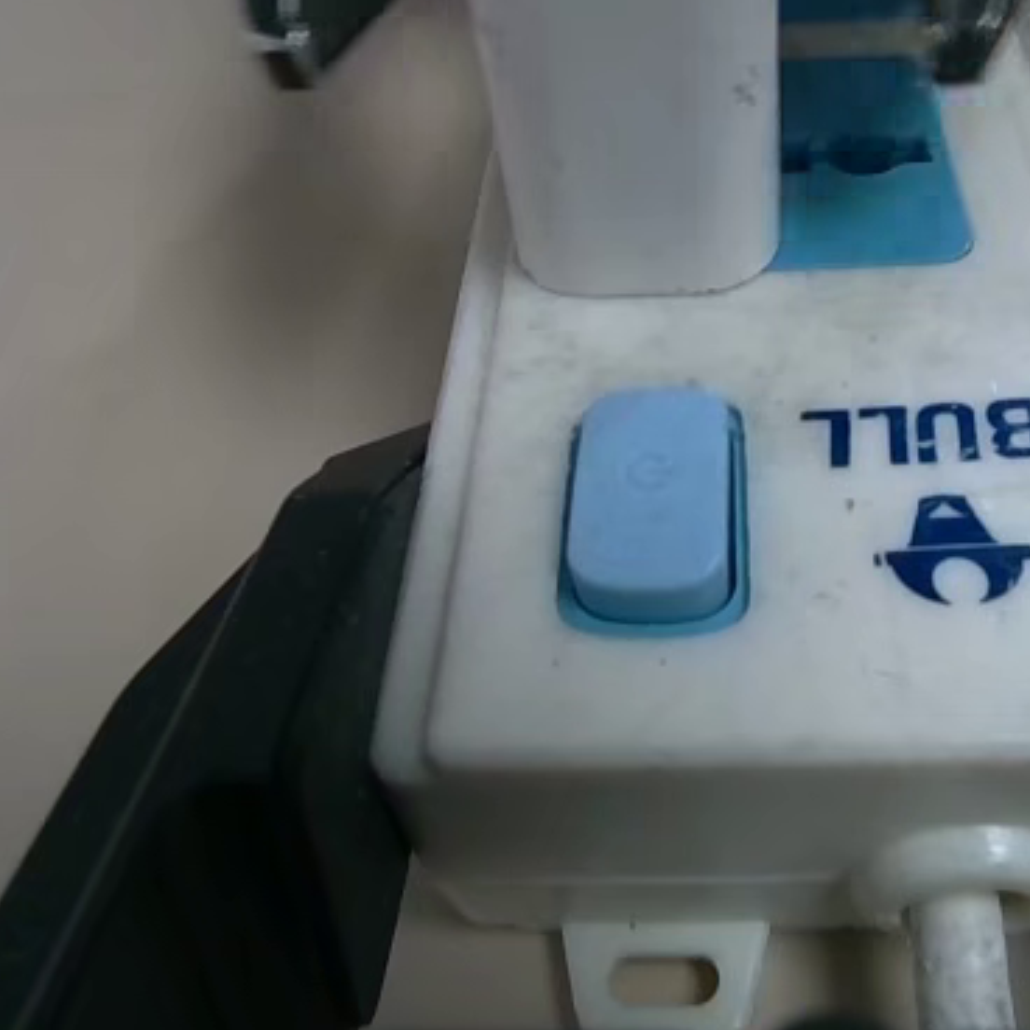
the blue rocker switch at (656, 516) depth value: 0.075 m
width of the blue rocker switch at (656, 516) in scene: 0.012 m
